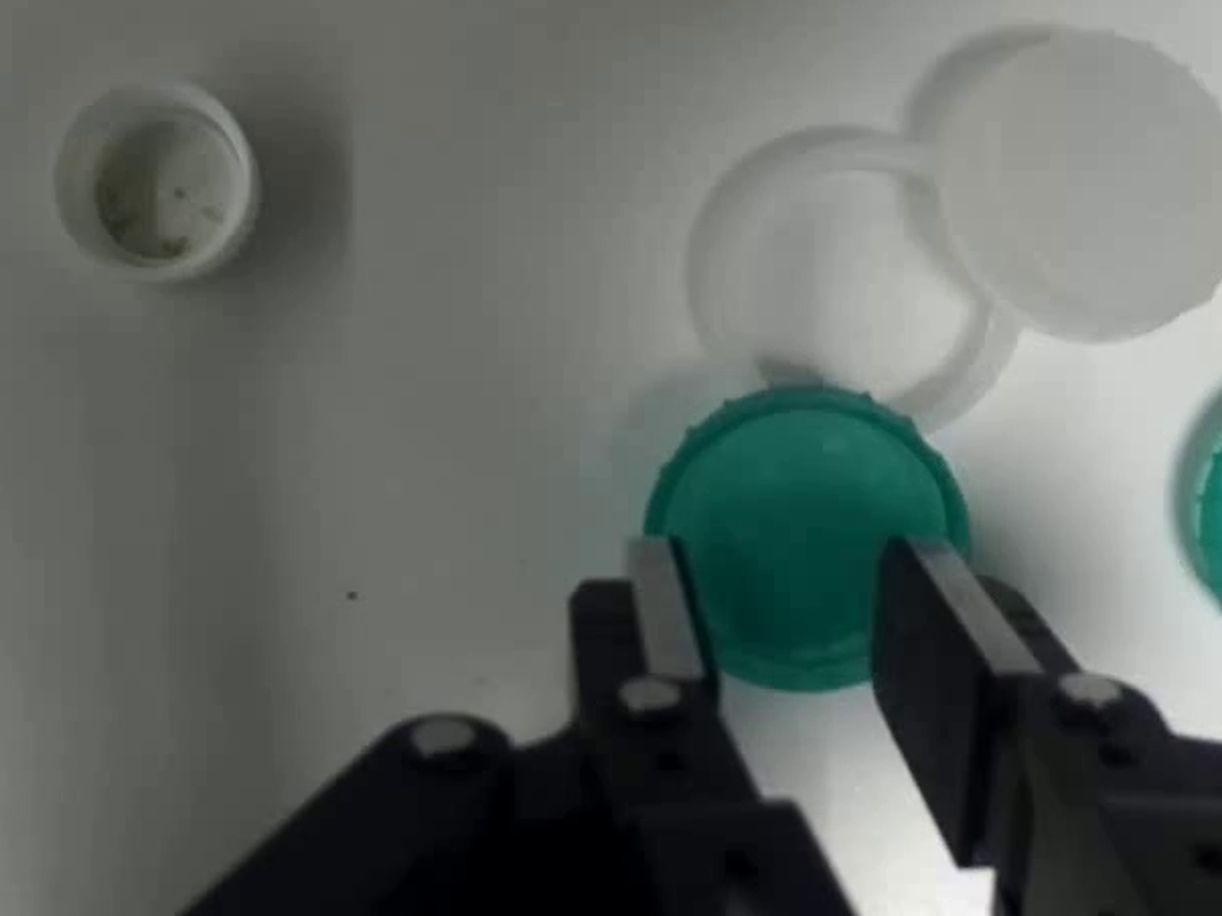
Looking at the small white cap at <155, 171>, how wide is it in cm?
2.9 centimetres.

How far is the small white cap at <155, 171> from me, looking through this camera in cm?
19.5 centimetres.

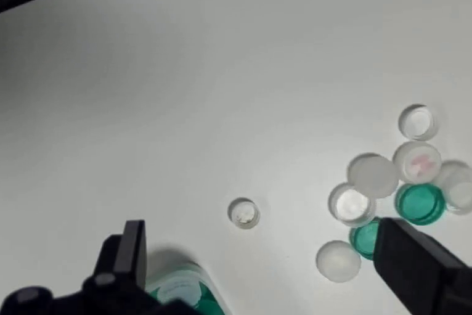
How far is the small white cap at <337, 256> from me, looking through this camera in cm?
41.4 centimetres.

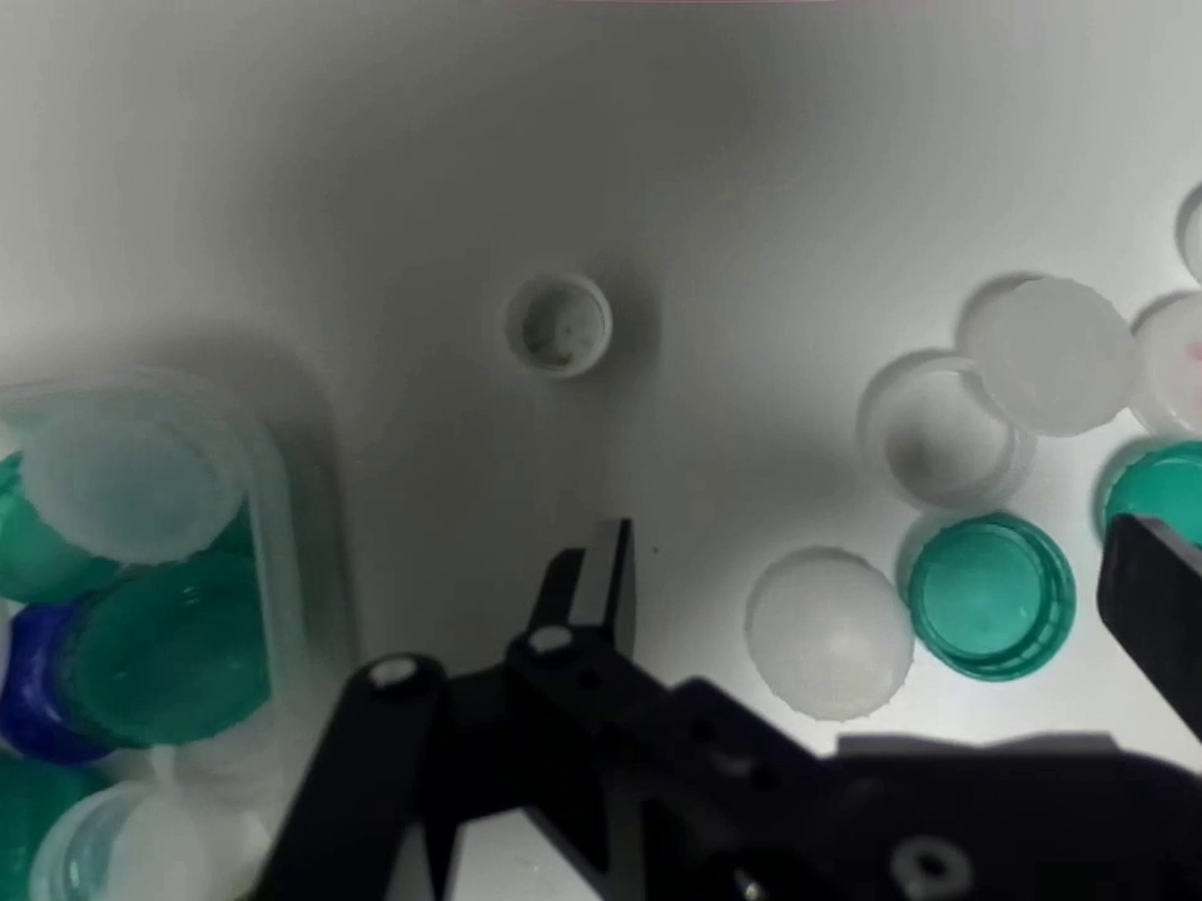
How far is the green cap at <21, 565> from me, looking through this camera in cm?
20.0 centimetres.

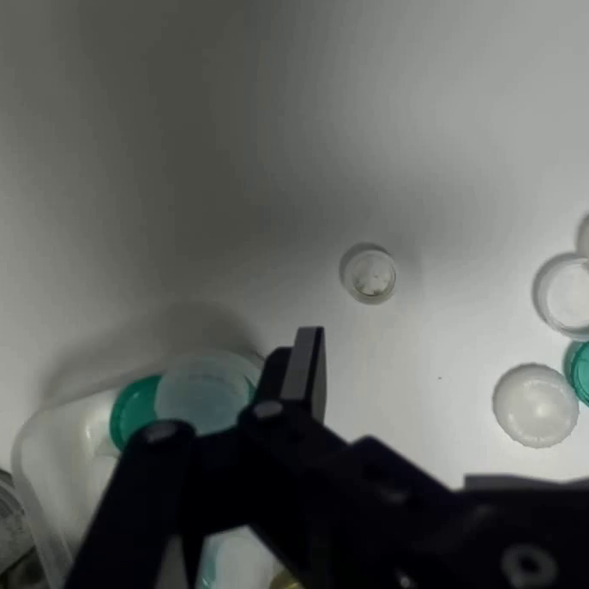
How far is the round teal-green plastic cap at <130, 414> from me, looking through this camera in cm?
28.6 centimetres.

